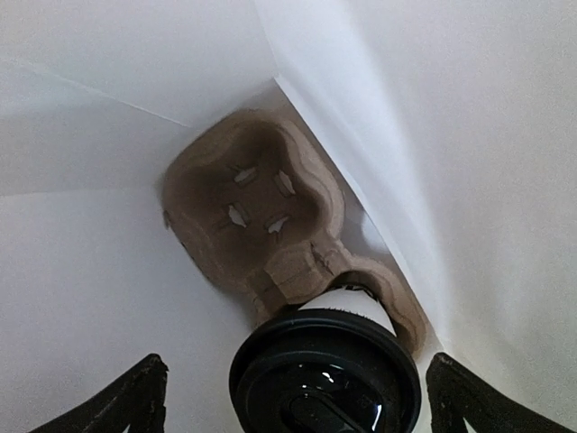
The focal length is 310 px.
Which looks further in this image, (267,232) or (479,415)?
(267,232)

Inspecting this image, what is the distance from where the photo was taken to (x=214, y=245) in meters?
0.238

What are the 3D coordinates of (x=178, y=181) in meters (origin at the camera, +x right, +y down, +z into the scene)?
(-0.093, -0.026, 0.236)

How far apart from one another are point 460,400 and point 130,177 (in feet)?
0.868

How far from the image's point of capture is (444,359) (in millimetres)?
85

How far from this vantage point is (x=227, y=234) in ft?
0.785

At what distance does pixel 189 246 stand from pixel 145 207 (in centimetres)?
5.1

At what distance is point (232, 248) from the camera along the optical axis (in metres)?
0.239

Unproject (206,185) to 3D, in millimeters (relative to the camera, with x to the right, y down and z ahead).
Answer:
(-69, -23, 239)

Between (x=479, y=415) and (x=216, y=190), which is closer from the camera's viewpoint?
(x=479, y=415)

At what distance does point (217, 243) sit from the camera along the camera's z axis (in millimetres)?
238

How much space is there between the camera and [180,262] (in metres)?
0.235

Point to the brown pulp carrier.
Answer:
[261, 207]

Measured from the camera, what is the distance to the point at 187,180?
0.777 ft

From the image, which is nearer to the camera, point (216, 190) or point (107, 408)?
point (107, 408)

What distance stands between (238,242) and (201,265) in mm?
36

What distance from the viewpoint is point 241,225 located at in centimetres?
24.0

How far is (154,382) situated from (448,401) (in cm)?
9.5
